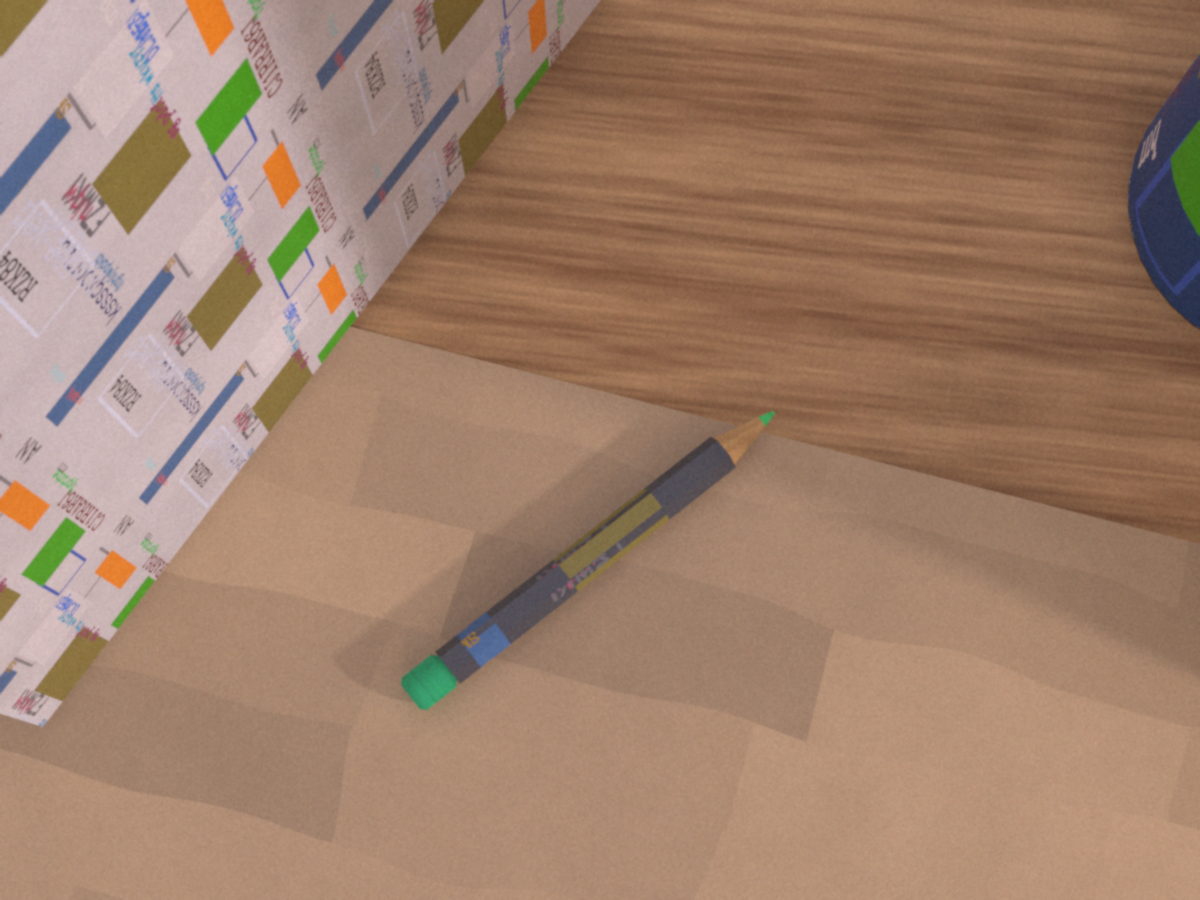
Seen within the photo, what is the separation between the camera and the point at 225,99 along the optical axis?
318 mm

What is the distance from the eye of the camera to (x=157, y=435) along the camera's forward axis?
387 millimetres

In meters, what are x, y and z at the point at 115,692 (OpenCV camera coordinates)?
(-0.098, 0.049, 0.440)

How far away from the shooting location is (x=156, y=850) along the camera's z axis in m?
0.434

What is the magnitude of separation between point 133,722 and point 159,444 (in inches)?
2.96

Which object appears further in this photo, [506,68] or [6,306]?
[506,68]

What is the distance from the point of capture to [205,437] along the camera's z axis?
1.355 ft

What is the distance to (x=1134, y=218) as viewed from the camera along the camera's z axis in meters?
0.454

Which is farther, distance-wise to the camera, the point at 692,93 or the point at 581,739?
the point at 692,93

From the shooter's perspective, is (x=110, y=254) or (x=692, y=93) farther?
(x=692, y=93)

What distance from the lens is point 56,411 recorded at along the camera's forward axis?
0.336 metres

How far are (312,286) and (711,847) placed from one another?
136 mm

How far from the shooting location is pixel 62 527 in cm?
37.2

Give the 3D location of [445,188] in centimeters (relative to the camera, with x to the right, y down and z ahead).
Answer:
(-3.2, -5.4, 45.3)

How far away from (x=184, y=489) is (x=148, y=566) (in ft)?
0.070

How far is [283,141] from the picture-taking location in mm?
350

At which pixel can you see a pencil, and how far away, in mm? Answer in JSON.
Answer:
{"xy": [579, 564], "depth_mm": 438}

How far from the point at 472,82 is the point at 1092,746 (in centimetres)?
18.0
